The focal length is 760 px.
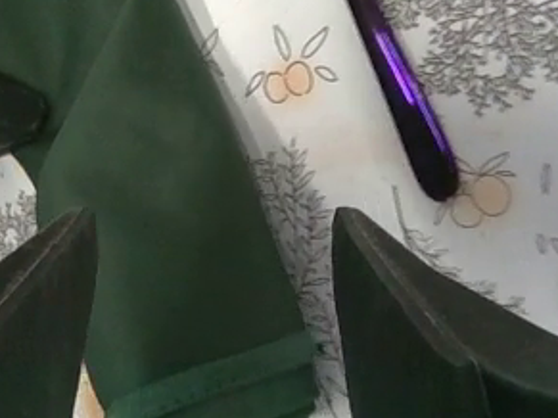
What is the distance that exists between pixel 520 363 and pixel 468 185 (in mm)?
116

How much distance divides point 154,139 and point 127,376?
0.065 metres

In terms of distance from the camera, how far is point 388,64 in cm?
19.4

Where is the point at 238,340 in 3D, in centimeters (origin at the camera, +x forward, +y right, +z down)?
(20.5, -1.1, 3.5)

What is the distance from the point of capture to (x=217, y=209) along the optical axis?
212 mm

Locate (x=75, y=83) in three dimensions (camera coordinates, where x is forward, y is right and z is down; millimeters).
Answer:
(225, -62, -38)

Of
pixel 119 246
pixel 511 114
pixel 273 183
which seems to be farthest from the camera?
pixel 273 183

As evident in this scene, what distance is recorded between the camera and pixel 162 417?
0.194m

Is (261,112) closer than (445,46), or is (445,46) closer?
(445,46)

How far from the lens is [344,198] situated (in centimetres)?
21.2

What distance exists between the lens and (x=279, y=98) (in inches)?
8.54

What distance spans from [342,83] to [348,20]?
0.056ft

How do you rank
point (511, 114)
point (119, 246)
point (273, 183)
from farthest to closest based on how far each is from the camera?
point (273, 183) > point (119, 246) > point (511, 114)

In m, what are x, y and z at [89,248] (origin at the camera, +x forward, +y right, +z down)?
(0.137, -0.035, 0.007)

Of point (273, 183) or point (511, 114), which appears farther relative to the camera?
point (273, 183)

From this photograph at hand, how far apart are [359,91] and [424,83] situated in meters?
0.018

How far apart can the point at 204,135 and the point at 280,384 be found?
72 millimetres

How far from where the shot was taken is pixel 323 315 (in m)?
0.224

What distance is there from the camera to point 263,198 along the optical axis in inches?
8.94

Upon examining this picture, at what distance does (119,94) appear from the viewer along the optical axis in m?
0.214

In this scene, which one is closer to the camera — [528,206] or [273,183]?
[528,206]

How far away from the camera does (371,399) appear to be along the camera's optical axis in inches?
4.48

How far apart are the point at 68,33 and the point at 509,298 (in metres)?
0.146
